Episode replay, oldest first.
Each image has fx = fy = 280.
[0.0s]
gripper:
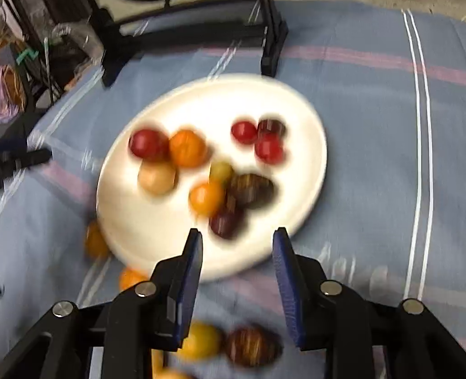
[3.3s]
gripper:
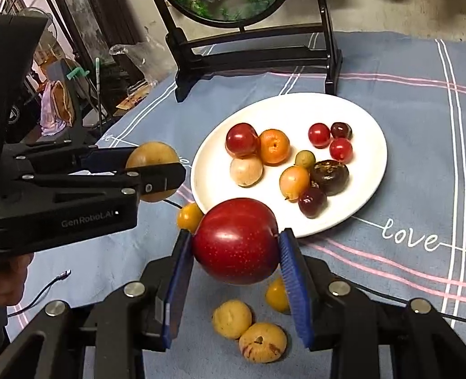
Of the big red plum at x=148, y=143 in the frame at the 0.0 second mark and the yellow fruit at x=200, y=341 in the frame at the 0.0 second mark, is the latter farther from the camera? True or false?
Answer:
false
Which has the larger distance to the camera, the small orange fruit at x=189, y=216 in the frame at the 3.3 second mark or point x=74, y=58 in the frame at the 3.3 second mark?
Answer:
point x=74, y=58 in the frame at the 3.3 second mark
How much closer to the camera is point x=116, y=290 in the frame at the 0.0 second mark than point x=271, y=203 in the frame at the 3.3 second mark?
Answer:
3 inches
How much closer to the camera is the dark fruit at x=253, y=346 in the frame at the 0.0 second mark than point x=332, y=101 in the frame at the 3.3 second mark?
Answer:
7 inches
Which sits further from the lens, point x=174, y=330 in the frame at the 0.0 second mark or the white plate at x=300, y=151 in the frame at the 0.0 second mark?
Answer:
the white plate at x=300, y=151 in the frame at the 0.0 second mark
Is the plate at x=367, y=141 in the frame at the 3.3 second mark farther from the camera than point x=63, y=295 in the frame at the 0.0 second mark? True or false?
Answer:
true
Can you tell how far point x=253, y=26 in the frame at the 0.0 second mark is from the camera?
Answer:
15 inches
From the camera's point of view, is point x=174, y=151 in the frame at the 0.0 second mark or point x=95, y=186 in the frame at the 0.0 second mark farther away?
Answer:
point x=95, y=186 in the frame at the 0.0 second mark
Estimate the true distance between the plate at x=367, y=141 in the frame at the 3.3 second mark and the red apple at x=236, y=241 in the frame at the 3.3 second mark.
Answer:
11 inches
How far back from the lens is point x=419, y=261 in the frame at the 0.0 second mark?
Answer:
8 inches
